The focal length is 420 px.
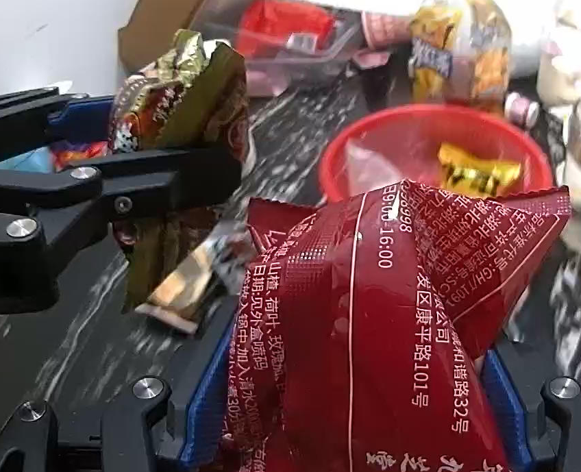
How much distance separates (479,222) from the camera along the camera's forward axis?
8.6cm

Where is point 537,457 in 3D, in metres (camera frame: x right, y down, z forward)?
(0.042, 0.042, 0.059)

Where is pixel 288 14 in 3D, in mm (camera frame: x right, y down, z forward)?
(-12, -309, 536)

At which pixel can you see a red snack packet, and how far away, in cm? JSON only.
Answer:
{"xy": [386, 342], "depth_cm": 7.7}

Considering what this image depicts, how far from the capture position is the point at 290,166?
0.43 meters

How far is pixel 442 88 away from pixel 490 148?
0.08m

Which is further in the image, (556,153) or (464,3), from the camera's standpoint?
(556,153)

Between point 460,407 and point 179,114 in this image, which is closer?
point 460,407

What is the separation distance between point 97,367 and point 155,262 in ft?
0.73

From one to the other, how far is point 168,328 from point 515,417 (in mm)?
281

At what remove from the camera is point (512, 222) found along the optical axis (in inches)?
3.36

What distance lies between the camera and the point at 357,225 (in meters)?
0.09

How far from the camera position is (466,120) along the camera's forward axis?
345mm

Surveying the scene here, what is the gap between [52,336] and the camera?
1.057ft

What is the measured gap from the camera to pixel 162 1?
0.51 meters

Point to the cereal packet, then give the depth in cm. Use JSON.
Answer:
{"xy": [181, 109], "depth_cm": 11.1}

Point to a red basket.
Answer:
(434, 164)

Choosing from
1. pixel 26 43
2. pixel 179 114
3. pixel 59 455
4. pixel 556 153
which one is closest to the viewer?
pixel 59 455

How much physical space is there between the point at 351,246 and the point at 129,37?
0.64m

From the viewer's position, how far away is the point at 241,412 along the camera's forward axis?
91mm

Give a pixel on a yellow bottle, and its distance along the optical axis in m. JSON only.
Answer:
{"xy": [462, 48], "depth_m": 0.319}
